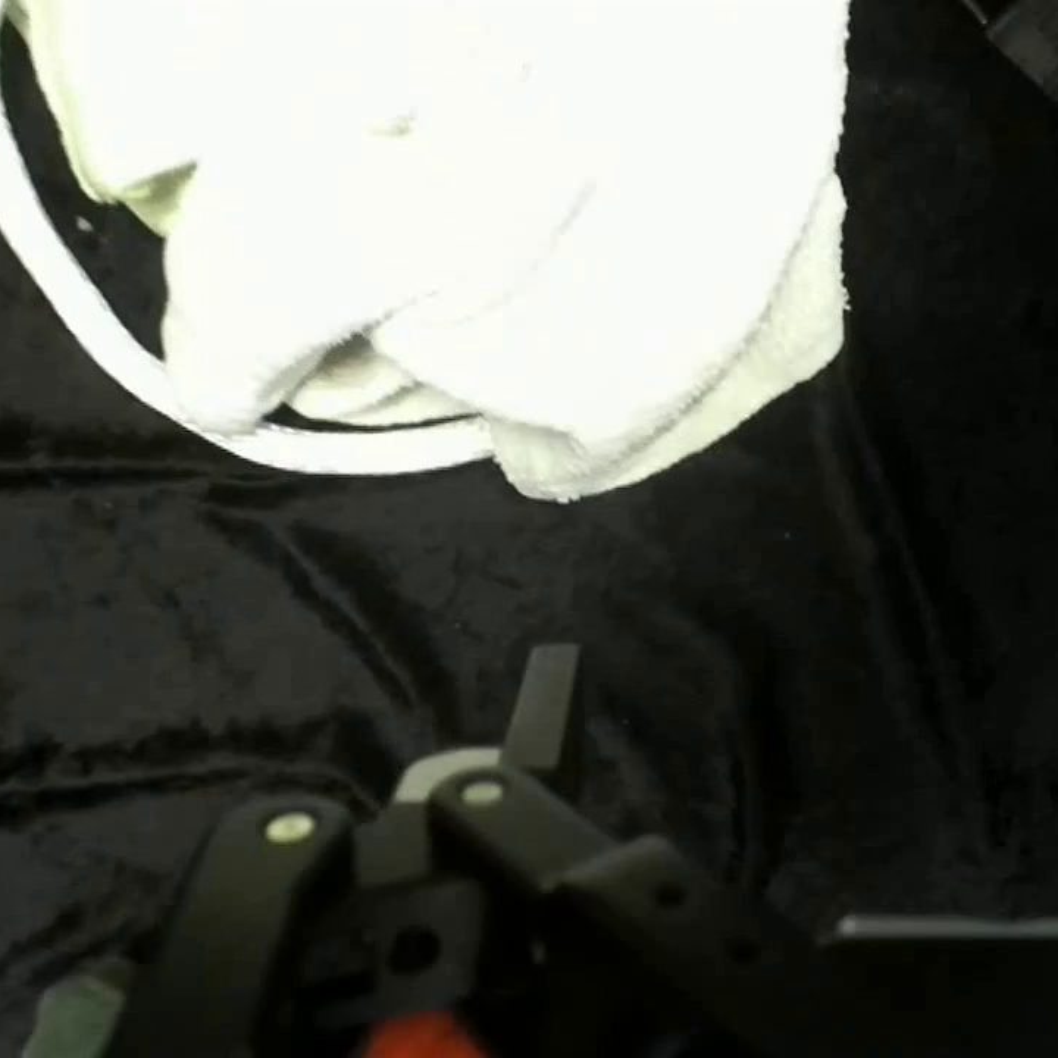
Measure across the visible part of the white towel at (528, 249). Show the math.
Real span ≈ 25.5 cm
Endpoints: (15, 249), (839, 249)
Span in pixels = 839 - 15 = 824 px
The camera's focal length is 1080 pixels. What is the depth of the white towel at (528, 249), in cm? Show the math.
Depth = focal length · real span / span in pixels = 1080 · 25.5 / 824 = 33.4 cm
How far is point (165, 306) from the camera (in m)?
0.35
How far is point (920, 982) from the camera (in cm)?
8.8
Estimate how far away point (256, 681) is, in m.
0.36
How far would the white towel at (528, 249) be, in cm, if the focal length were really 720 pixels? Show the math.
Depth = focal length · real span / span in pixels = 720 · 25.5 / 824 = 22.3 cm
